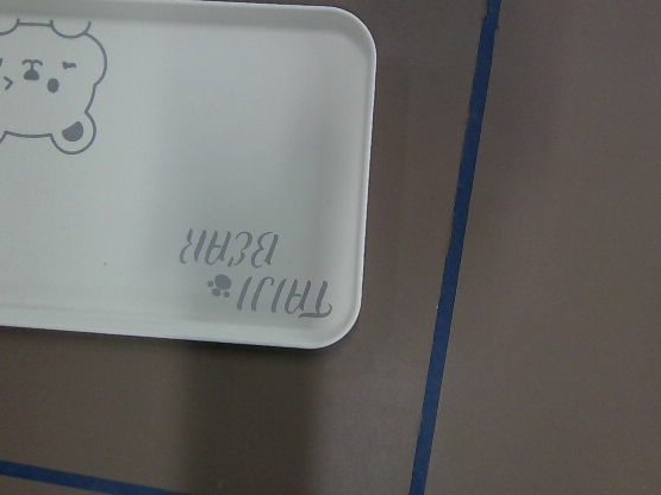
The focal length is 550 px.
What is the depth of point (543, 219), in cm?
36.4
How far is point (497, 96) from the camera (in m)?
0.365
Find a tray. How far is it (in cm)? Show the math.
Position in the image: (174, 146)
Opposite edges: (163, 337), (179, 0)
Span in pixels = √((179 − 163)² + (337 − 0)²) = 337 px
True span ≈ 22.5 cm
Depth = focal length × true span ÷ span in pixels = 550 × 22.5 ÷ 337 = 36.7 cm
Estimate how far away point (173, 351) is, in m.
0.372
